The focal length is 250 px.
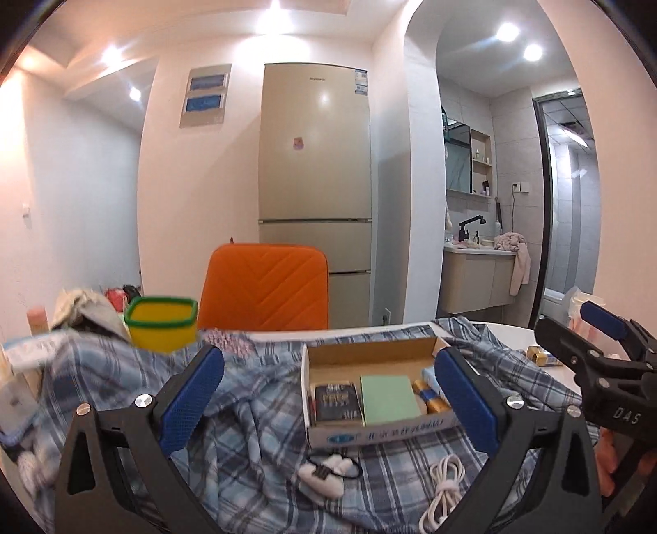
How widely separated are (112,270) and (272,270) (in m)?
2.94

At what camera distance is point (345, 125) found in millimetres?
1029

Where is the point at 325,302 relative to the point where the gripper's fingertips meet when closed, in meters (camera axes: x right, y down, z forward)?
(-0.005, 0.028, 0.438)

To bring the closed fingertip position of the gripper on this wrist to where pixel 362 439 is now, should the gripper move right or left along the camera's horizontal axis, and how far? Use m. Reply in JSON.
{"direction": "right", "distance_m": 0.038}

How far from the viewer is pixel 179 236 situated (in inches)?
56.67

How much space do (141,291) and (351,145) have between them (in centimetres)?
293.1

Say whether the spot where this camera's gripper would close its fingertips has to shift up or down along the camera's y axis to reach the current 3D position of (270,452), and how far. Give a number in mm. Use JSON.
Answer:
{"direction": "down", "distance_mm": 147}

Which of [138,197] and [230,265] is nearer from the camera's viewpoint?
[230,265]

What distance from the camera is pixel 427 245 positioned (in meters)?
1.32

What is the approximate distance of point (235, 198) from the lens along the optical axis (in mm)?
1466

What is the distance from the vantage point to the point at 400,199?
1.37 m

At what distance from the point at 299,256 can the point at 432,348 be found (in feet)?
1.18

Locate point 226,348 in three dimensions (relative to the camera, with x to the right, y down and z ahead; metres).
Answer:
(-0.175, 0.127, 0.398)

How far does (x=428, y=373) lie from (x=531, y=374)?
0.18 m

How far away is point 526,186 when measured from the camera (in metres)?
1.50

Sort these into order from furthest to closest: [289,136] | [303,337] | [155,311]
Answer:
[289,136], [303,337], [155,311]

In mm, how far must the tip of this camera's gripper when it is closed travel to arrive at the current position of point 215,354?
59

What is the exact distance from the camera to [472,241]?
178.5 cm

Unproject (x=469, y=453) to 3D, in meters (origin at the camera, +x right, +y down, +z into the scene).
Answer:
(0.162, 0.204, 0.199)

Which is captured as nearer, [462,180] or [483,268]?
[483,268]

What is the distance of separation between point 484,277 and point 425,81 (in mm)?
1298

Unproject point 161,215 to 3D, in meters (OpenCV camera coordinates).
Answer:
(-1.098, -0.393, 1.381)

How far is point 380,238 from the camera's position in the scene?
1.68m

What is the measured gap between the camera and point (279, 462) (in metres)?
0.19

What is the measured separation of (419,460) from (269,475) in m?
0.16

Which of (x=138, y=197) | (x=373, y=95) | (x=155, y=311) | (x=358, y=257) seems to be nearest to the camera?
(x=155, y=311)

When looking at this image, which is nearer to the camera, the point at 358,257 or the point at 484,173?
the point at 358,257
